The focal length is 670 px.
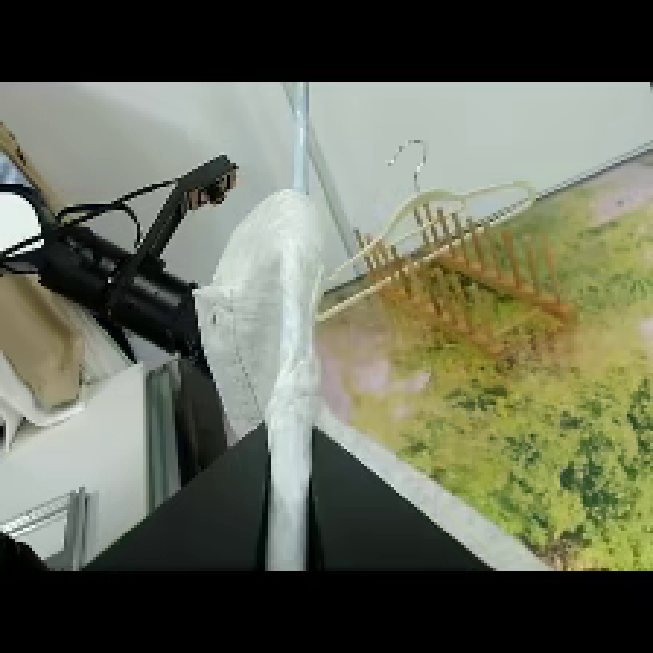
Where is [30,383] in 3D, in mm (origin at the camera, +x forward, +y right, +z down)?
(1196, -452, 38)

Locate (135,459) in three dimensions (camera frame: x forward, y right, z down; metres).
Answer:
(0.989, -0.219, 0.144)

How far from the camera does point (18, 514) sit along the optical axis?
977 millimetres

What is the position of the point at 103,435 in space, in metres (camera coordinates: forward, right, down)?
(1.094, -0.295, 0.121)

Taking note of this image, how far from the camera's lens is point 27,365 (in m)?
1.175

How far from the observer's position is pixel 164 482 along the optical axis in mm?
905

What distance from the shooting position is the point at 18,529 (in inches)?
37.10

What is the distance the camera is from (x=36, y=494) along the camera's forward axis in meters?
1.014

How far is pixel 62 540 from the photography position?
2.855ft

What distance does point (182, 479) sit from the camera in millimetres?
899

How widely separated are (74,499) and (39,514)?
61mm

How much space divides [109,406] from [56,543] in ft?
1.136

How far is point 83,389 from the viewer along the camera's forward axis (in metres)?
1.295

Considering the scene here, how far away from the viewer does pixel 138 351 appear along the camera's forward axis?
1315 mm
